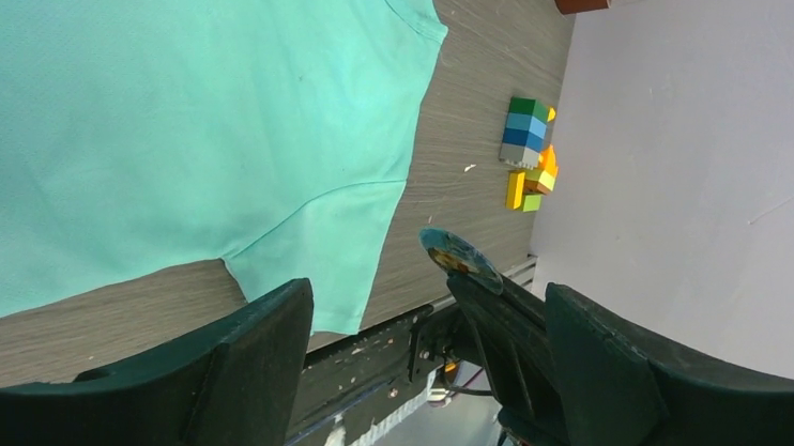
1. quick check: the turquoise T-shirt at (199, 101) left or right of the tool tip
left
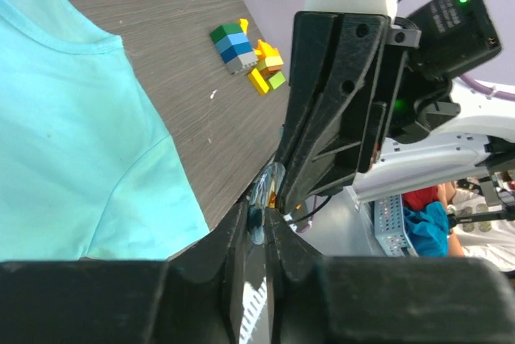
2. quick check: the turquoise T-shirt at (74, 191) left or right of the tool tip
left
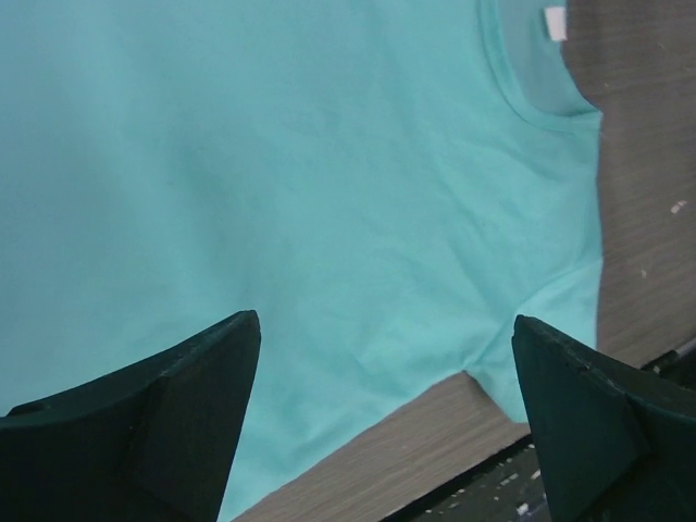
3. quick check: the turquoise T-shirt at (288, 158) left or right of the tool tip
left
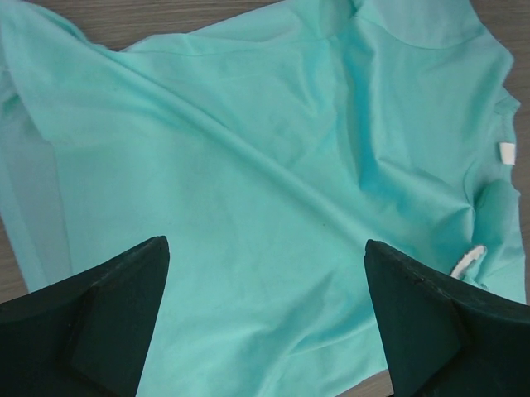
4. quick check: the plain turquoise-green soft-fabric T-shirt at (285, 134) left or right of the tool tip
right
